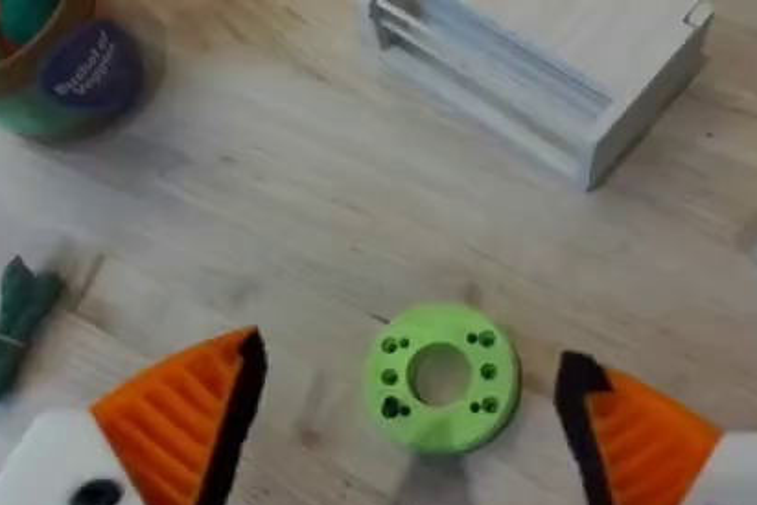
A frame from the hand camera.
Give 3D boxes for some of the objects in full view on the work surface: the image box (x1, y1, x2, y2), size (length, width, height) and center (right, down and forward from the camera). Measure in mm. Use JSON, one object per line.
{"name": "green round disc", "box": [365, 304, 519, 453], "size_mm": [87, 83, 20], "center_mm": [37, 74, 388]}

